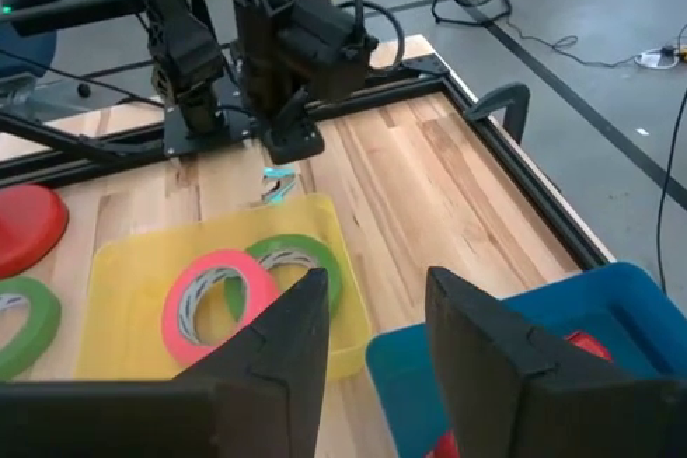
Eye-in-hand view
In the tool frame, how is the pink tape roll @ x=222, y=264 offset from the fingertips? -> left 5.1 inches, down 6.2 inches, forward 12.4 inches
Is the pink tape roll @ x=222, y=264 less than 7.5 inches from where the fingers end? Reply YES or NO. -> NO
